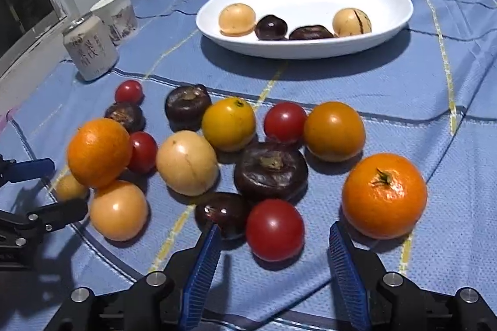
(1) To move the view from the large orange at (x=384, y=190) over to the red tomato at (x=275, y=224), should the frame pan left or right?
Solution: left
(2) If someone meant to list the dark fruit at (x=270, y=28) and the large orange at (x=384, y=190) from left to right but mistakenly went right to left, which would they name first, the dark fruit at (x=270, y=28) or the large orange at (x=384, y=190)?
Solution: the large orange
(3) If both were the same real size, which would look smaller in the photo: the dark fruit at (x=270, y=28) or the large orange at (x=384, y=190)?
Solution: the dark fruit
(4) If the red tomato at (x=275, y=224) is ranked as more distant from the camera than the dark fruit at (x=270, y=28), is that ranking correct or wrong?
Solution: wrong
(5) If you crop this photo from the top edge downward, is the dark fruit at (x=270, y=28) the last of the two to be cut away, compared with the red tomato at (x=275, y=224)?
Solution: no
